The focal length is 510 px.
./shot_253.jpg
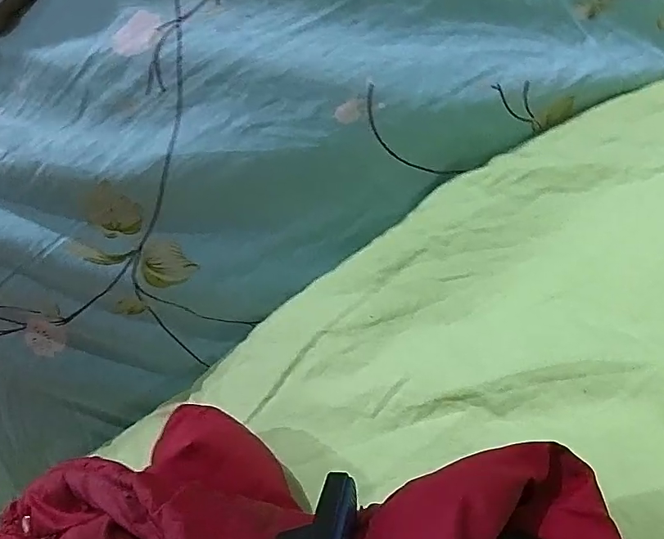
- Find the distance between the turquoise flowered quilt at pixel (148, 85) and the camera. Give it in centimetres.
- 26.0 cm
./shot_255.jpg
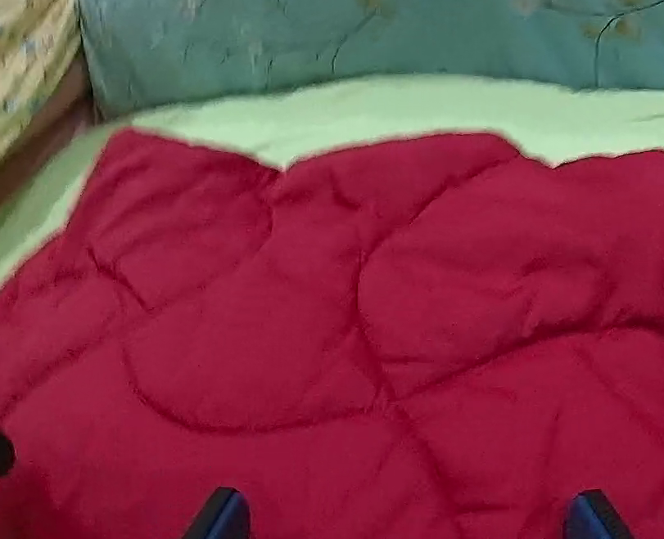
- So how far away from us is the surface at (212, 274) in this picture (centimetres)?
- 23.7 cm
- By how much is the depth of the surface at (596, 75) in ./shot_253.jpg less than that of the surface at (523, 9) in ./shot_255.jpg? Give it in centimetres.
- 19.6 cm
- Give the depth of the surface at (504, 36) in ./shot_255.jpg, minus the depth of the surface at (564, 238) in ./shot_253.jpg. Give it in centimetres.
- 26.5 cm
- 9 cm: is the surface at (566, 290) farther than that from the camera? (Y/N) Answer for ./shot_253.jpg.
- Y
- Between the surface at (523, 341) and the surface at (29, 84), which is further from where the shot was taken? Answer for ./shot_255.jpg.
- the surface at (29, 84)
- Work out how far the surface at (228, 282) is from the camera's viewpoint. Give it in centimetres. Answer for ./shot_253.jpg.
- 29.8 cm
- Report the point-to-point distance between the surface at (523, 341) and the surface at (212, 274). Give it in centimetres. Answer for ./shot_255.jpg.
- 14.6 cm
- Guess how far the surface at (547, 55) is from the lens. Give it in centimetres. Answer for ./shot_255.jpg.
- 46.8 cm
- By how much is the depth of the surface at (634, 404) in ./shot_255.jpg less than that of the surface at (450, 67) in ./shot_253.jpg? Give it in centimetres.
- 12.9 cm
